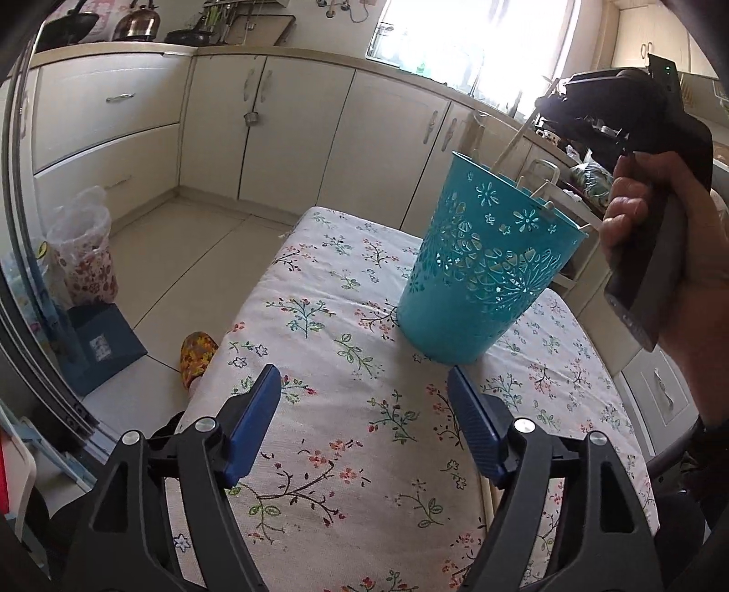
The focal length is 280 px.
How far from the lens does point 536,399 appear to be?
23.6cm

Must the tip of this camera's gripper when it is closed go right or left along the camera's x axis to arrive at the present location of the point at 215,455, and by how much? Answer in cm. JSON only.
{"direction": "left", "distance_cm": 4.2}

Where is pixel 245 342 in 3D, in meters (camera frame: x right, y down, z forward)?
(-0.085, 0.034, 0.189)

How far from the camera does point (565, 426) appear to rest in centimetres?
21.2

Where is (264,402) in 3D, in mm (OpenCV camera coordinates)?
(-37, 40, 96)

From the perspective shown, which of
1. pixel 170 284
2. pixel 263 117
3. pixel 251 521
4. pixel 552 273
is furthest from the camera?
pixel 263 117

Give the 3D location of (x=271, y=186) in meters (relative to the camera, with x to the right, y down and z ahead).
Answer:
(-0.398, -0.478, 1.108)

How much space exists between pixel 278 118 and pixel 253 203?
41.0 centimetres

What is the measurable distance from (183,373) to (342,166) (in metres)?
0.918

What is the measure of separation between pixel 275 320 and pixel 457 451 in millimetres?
172

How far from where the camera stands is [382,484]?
0.140m

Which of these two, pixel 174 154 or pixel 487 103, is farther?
pixel 487 103

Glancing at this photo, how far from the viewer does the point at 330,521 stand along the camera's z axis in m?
0.114

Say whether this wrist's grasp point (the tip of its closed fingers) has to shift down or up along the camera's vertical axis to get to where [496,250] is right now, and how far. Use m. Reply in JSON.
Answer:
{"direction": "up", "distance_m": 0.065}

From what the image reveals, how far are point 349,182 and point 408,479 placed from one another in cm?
109.1

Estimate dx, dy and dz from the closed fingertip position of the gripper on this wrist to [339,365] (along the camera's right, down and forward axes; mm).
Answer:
(-17, 17, 74)

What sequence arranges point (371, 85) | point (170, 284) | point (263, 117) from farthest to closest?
point (263, 117)
point (371, 85)
point (170, 284)

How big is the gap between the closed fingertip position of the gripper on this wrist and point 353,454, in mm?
66

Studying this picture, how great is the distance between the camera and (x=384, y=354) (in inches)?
8.94

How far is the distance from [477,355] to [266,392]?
0.665ft

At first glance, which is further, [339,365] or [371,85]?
[371,85]

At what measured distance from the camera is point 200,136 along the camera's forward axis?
37.83 inches

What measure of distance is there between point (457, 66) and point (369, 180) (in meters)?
0.972

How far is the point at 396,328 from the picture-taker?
0.855 feet

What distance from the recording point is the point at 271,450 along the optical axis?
13.7 cm

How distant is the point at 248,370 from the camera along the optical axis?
0.569 ft

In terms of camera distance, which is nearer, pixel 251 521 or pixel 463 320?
pixel 251 521
